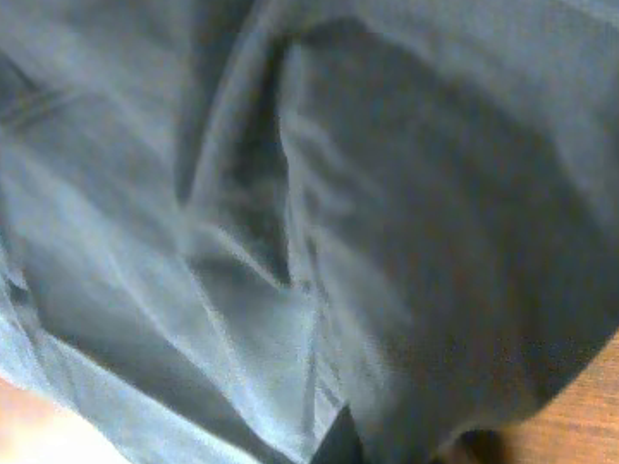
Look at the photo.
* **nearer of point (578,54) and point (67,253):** point (578,54)
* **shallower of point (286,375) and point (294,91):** point (294,91)
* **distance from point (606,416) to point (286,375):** 94mm
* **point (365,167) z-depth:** 128mm
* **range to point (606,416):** 130mm
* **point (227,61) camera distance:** 146mm
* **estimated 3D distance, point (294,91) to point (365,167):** 26mm
